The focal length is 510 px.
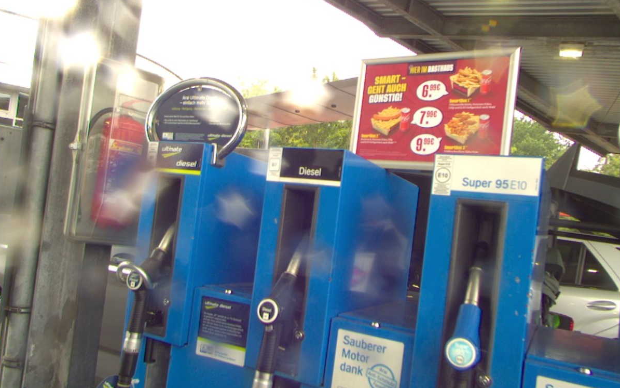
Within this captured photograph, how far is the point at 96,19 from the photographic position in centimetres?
200

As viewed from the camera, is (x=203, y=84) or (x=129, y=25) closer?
(x=203, y=84)

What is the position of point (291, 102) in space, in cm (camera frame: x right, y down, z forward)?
(-52, -237, 1384)

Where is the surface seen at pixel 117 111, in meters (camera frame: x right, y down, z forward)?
(-0.74, -0.30, 1.94)

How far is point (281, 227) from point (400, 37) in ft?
1.99

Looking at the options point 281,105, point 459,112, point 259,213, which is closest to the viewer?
point 459,112

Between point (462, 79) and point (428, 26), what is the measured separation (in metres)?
0.24

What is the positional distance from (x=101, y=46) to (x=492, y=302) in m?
1.90

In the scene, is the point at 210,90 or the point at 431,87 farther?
the point at 210,90

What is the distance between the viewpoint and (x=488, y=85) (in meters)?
1.23

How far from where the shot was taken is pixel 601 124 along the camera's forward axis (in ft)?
48.3

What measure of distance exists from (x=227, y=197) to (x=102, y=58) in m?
0.99

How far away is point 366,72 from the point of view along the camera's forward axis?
134cm

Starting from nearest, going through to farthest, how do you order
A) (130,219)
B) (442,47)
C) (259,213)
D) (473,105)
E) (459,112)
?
(442,47)
(473,105)
(459,112)
(259,213)
(130,219)

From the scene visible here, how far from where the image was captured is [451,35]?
1.38 m

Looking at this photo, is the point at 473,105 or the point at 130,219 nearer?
the point at 473,105

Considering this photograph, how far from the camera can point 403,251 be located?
161 centimetres

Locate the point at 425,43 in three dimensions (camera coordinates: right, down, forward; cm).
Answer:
(30, -38, 141)

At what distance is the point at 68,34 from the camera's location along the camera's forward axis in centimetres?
201

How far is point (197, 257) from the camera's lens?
2.88m

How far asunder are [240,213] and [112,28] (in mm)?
913

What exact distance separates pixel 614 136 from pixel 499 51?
15540 mm

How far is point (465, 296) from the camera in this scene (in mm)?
2288
